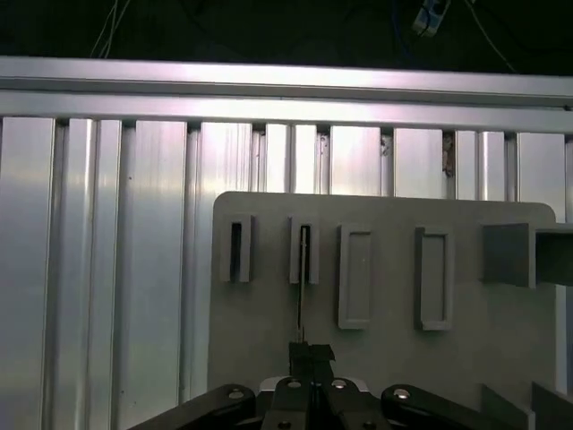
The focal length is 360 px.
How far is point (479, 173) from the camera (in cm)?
22.3
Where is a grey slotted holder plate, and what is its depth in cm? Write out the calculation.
Pixel: (496, 340)
Endpoints: (211, 294), (553, 307)
Apparent size = sqrt((553 - 211)**2 + (307 - 294)**2) = 342 px
True size ~ 20.5 cm
Depth = focal length * true size / apparent size = 360 * 20.5 / 342 = 21.6 cm
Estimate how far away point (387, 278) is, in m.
0.208
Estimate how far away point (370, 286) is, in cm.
20.8
